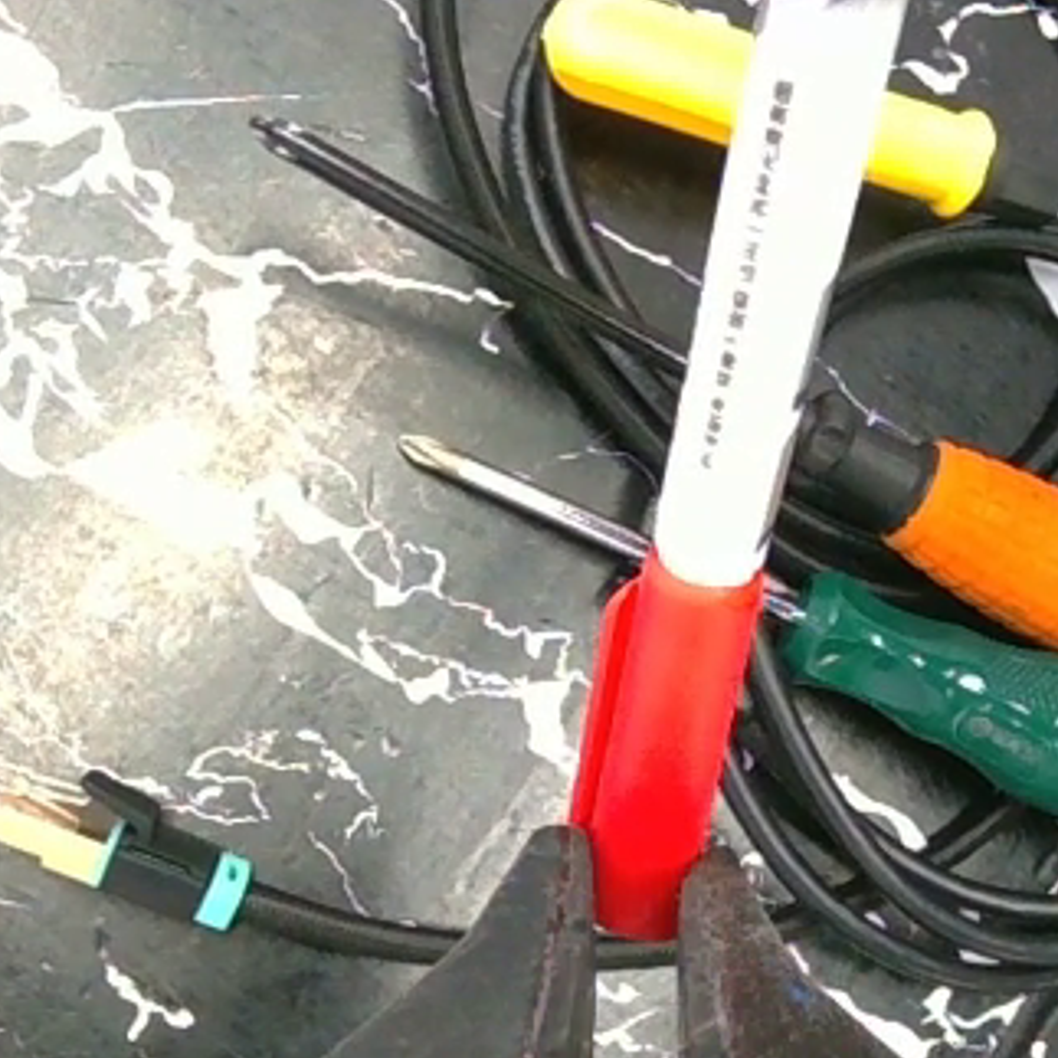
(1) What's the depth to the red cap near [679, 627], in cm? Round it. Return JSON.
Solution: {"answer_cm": 13}
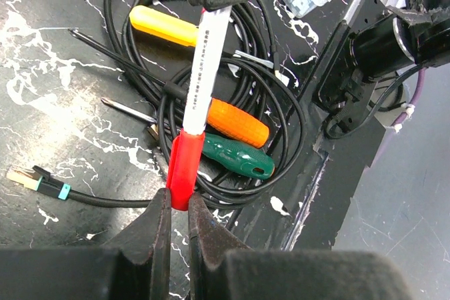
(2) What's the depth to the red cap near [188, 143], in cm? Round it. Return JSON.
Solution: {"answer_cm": 13}
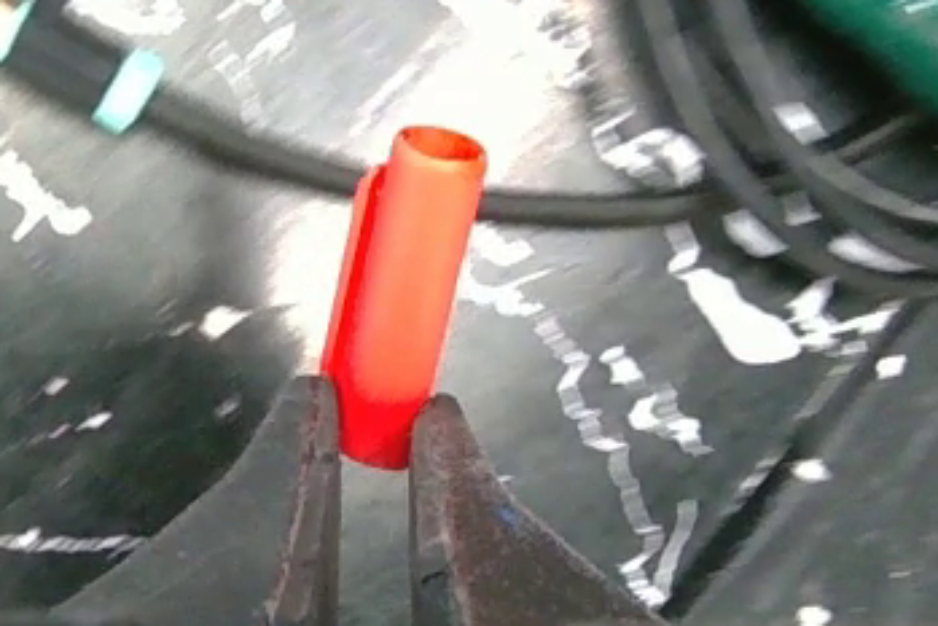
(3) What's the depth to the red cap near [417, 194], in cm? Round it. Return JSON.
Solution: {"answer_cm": 13}
